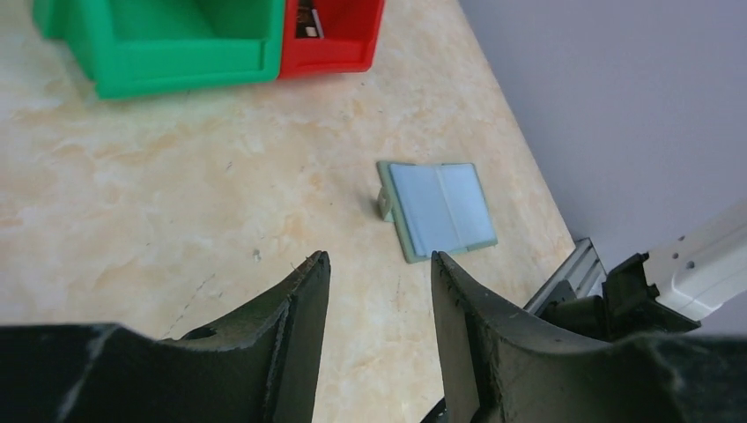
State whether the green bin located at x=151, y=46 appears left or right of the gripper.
left
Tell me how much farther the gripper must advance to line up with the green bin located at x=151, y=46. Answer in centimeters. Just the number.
11.8
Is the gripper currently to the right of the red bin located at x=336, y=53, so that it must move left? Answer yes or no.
Yes.
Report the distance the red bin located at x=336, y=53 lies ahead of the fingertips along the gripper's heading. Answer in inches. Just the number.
9.3
